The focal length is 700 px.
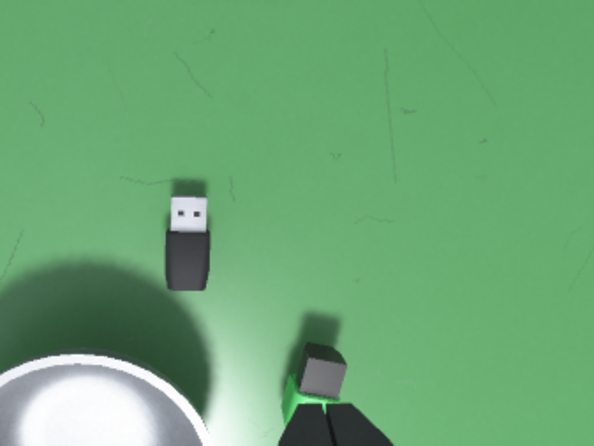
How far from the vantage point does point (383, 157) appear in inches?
9.48

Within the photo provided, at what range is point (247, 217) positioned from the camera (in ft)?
0.780

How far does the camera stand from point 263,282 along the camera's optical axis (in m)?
0.244

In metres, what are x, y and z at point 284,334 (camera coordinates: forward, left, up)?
(0.250, 0.005, -0.040)

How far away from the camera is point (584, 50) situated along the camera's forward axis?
24.4 centimetres

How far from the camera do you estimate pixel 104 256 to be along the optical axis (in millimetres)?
232

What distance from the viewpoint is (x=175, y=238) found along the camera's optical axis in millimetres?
226

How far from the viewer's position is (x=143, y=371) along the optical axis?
21.1 centimetres

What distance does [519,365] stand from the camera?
268mm
